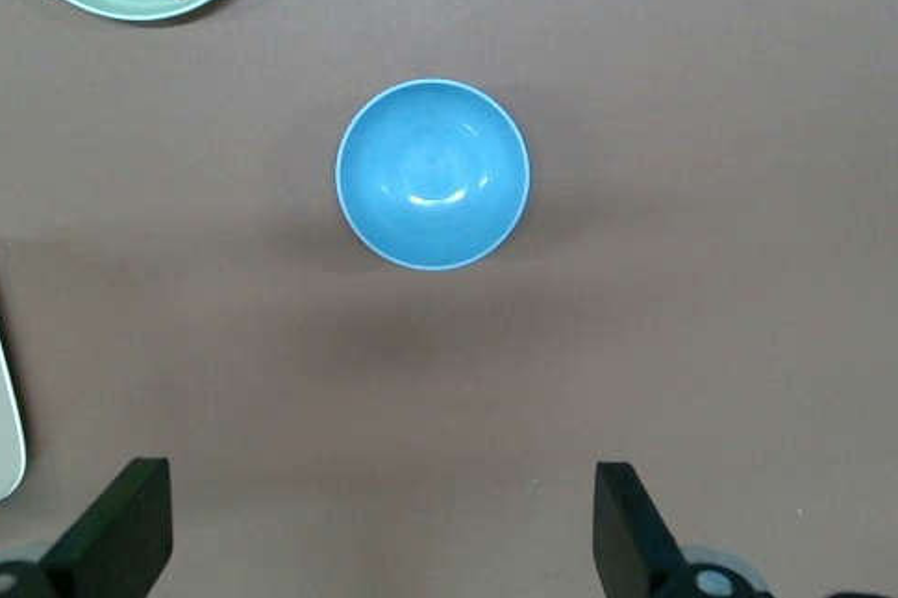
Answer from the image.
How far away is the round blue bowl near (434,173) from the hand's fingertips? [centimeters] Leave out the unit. 38.2
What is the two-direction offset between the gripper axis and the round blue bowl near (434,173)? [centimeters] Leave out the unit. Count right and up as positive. [1.2, 5.4]
